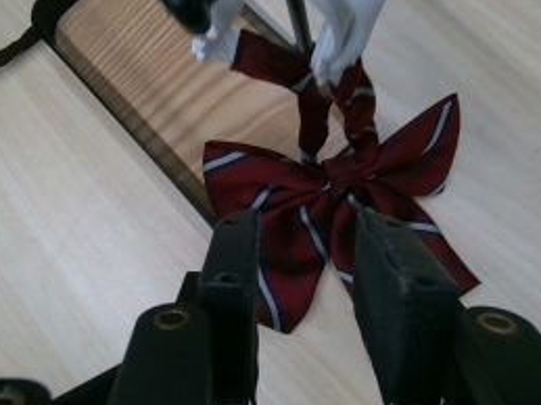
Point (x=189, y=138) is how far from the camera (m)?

0.267 m.

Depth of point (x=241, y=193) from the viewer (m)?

0.221 m.

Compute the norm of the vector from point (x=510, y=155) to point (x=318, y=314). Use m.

0.137 m.

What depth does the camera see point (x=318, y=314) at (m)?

0.251 m.

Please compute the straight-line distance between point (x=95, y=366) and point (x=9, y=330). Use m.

0.060 m.

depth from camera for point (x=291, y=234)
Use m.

0.235 m.

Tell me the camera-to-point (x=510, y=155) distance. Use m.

0.252 m.

